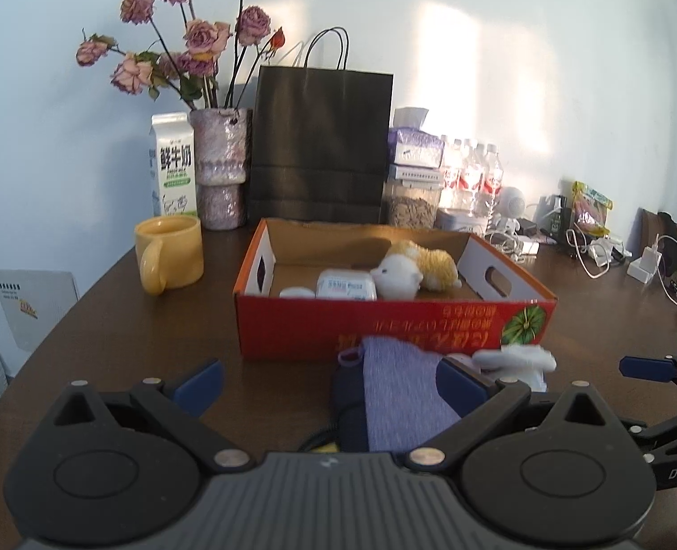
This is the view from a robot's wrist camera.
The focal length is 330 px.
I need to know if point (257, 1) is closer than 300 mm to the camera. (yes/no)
No
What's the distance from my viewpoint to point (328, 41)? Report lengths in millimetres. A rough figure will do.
Approx. 592 mm
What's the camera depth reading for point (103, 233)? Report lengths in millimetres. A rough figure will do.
Approx. 699 mm
